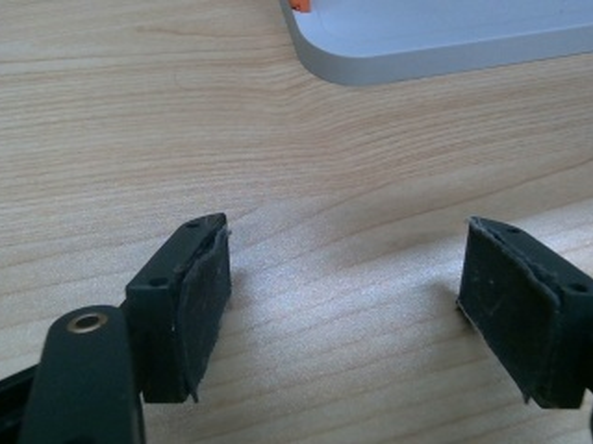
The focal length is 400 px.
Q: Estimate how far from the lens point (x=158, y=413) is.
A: 90 millimetres, roughly.
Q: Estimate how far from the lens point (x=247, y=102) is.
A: 143 millimetres, roughly.
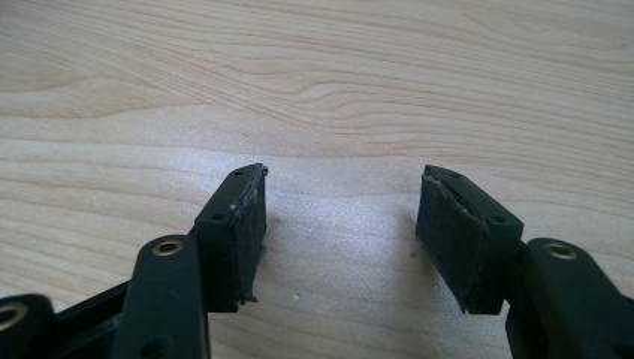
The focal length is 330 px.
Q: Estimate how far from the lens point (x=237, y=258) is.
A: 69 millimetres, roughly.
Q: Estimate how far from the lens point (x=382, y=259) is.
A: 104 millimetres, roughly.
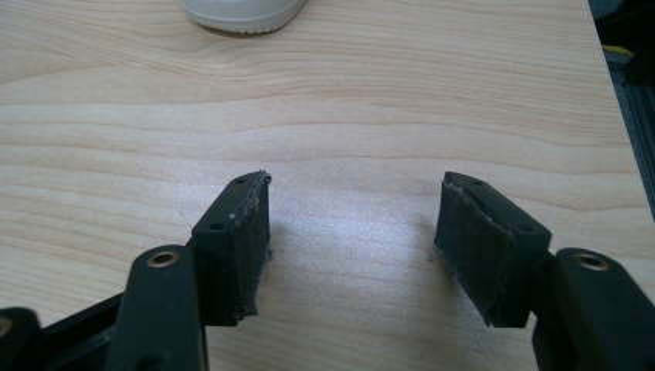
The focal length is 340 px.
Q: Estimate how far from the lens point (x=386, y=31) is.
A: 160 millimetres, roughly.
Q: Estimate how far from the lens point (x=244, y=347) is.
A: 94 millimetres, roughly.
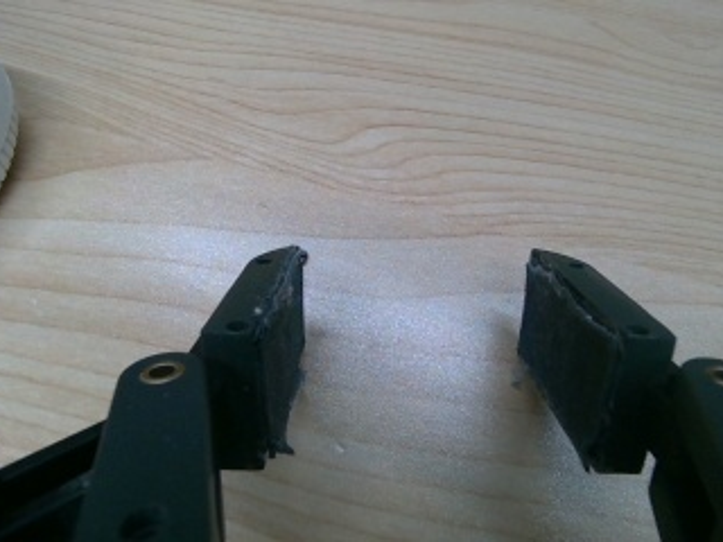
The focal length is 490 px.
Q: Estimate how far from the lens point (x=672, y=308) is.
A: 113 millimetres, roughly.
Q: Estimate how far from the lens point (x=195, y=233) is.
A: 124 millimetres, roughly.
